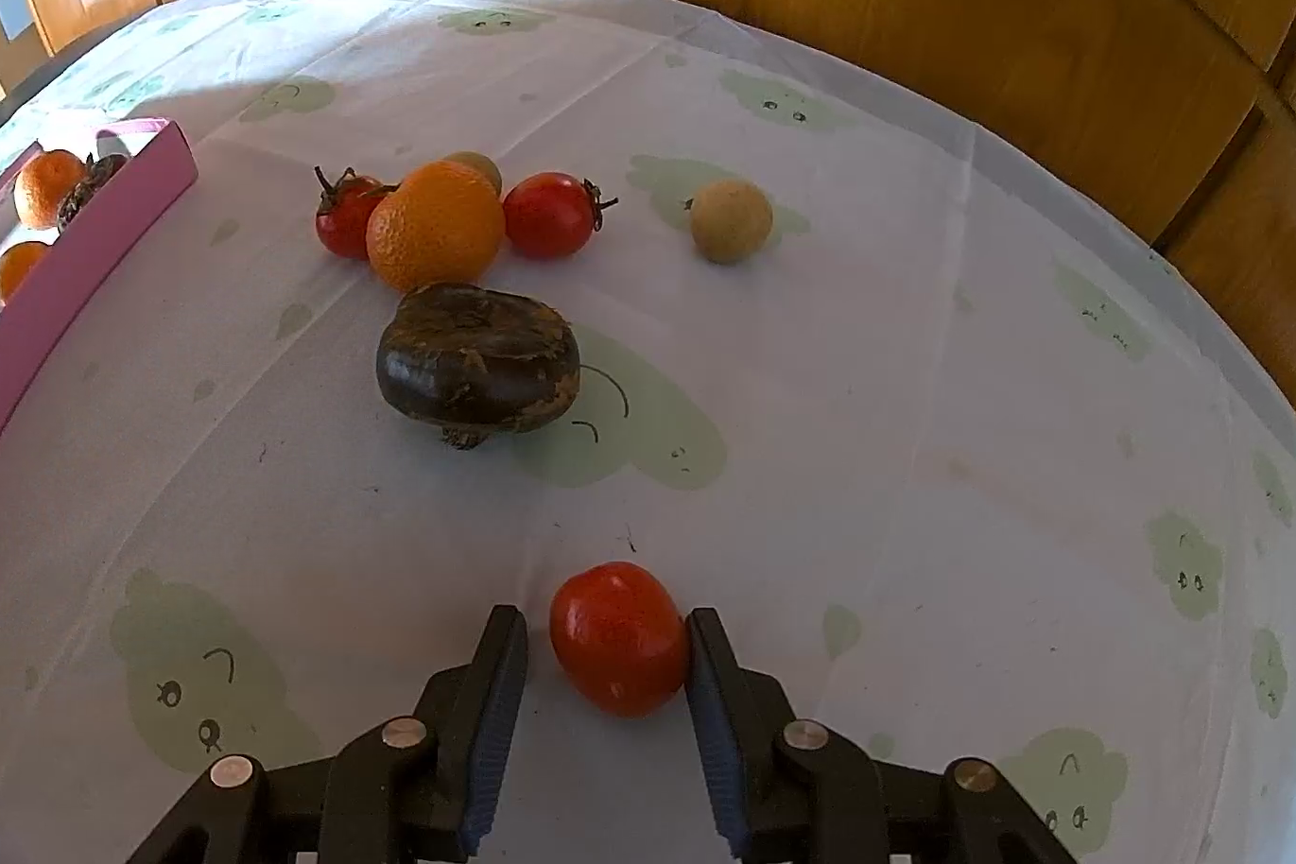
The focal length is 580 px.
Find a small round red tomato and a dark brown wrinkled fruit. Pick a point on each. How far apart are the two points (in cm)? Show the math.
Small round red tomato: at (617, 630), depth: about 10.5 cm
Dark brown wrinkled fruit: at (471, 361), depth: about 11.5 cm
Difference in the image plane: about 6.0 cm
Depth difference = 11.5 - 10.5 = 1.0 cm
Total distance = sqrt(difference in the image plane^2 + depth difference^2) = sqrt(6.0^2 + 1.0^2) = 6.1 cm
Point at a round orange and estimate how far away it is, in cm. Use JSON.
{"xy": [439, 229], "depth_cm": 13.5}
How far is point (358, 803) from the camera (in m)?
0.061
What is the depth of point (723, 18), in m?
0.264
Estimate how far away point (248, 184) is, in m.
0.179
